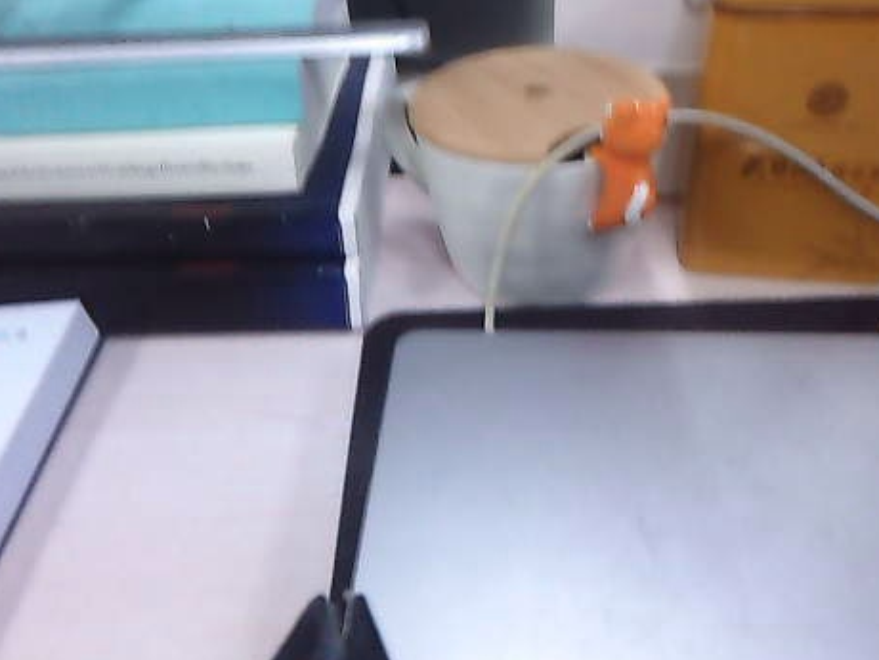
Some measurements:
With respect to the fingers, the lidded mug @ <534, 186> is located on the right.
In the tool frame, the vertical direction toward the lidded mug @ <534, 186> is down.
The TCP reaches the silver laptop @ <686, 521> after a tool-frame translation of 7.6 cm right, 9.7 cm down and 10.2 cm forward.
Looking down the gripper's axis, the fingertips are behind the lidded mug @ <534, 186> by 21.8 cm.
